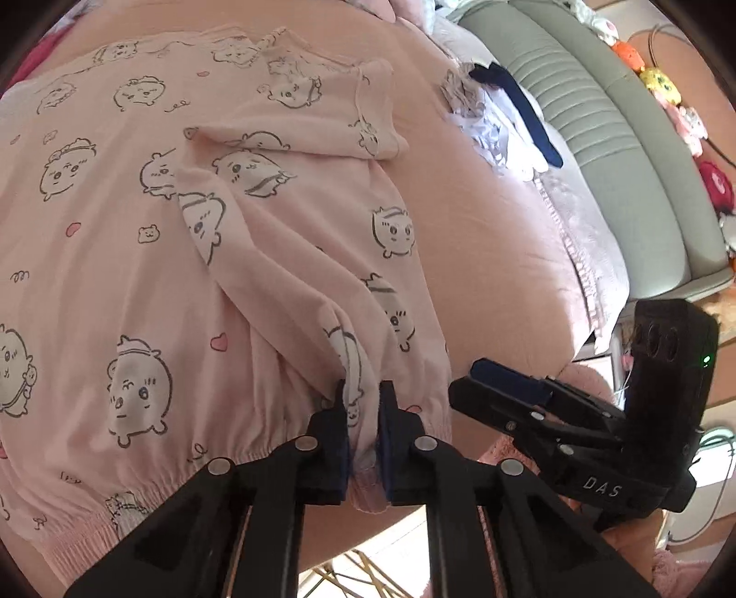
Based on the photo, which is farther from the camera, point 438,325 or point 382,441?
point 438,325

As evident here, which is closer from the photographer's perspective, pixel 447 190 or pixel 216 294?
pixel 216 294

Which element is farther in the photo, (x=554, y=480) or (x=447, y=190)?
(x=447, y=190)

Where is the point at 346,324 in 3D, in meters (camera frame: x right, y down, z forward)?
(-0.008, 0.005, 0.115)

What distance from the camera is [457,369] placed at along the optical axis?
18.4cm

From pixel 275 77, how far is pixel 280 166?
0.322ft

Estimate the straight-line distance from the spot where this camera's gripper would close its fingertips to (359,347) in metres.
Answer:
0.025

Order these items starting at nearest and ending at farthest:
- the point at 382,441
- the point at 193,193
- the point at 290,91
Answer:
the point at 382,441 < the point at 193,193 < the point at 290,91

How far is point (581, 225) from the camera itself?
0.450 metres

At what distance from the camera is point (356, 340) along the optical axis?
11.7cm

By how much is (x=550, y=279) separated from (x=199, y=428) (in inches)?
16.76

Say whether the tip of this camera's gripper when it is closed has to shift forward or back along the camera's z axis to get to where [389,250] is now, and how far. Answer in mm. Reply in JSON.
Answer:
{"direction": "forward", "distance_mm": 37}

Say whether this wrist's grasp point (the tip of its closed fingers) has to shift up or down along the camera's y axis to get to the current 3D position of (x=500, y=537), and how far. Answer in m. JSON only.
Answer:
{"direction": "down", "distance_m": 0.021}

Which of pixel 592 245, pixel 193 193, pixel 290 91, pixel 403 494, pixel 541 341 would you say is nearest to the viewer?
pixel 403 494

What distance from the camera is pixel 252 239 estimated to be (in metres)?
0.119

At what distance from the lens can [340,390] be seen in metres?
0.109

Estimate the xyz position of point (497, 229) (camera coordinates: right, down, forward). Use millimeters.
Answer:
(146, -92, 279)

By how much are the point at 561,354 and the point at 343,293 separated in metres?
0.329

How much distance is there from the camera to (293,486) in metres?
0.061

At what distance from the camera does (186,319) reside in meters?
0.097

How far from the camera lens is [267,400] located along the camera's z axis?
0.107 meters

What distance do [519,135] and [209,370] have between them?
0.482 m

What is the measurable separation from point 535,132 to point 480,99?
11.5 centimetres

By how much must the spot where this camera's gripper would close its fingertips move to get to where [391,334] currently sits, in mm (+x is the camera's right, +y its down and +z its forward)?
(13, -24, 9)

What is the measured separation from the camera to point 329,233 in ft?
0.469

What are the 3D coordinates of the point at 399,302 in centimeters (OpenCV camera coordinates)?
(1.9, -0.6, 15.2)

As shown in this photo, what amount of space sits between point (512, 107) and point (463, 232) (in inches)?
10.10
